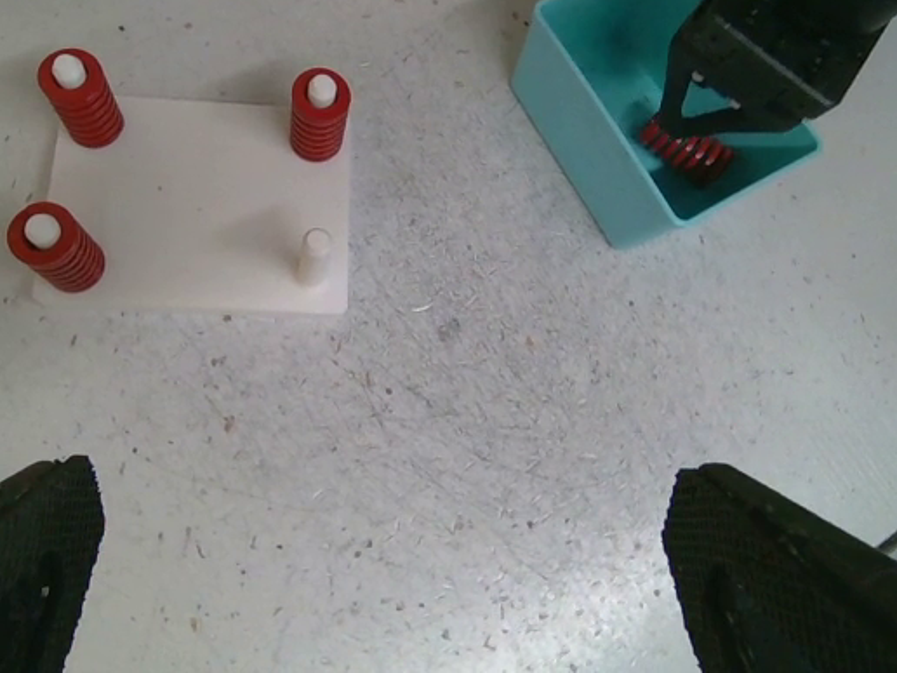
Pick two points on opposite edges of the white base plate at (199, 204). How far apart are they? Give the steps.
Real span ~ 15.6 cm
Edges: (51, 201), (349, 209)
Span in the image = sqrt((349 - 51)**2 + (209 - 201)**2) = 298 px
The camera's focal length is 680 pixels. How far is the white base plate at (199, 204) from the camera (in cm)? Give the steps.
Distance = focal length * real span / span in the image = 680 * 15.6 / 298 = 35.6 cm
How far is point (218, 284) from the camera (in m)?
0.358
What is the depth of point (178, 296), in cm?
35.4
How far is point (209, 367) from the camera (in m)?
0.353
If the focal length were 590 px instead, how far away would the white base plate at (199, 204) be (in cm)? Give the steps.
Distance = focal length * real span / span in the image = 590 * 15.6 / 298 = 30.9 cm
